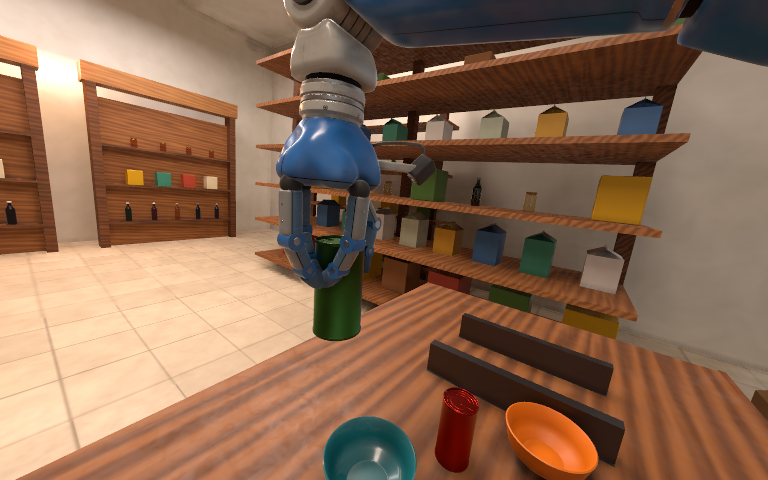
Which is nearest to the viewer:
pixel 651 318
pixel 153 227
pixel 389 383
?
pixel 389 383

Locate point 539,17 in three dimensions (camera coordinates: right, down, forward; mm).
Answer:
(92, -131, 160)

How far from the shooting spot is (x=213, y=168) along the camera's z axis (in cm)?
501.7

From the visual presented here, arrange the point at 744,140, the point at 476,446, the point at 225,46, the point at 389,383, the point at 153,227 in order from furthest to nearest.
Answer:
the point at 225,46, the point at 153,227, the point at 744,140, the point at 389,383, the point at 476,446

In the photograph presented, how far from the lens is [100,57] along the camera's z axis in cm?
398.8

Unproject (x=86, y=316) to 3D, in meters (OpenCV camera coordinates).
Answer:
(-2.398, 0.617, 2.188)

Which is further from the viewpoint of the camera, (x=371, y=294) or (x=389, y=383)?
(x=371, y=294)

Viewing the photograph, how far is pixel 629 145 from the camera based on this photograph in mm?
1506

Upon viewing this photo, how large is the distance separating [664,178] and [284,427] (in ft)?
12.068

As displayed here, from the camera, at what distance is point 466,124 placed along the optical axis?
11.972 feet

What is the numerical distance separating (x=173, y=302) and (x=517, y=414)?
3.034 meters

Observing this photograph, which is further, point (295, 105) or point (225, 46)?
point (225, 46)

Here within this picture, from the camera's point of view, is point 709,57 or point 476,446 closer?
point 476,446

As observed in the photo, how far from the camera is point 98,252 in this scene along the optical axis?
12.286 feet

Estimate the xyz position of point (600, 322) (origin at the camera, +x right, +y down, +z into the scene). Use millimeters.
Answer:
(1440, 549, 1806)

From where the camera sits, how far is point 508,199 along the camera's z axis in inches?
135.03

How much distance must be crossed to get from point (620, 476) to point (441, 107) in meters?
2.900

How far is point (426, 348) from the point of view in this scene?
778 millimetres

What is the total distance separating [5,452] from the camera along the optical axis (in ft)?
3.744

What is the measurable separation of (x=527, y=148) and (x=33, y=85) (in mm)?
5454

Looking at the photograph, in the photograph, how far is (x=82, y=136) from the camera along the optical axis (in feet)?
13.092

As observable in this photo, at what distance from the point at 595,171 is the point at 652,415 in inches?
119.99

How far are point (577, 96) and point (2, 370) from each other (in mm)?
4237
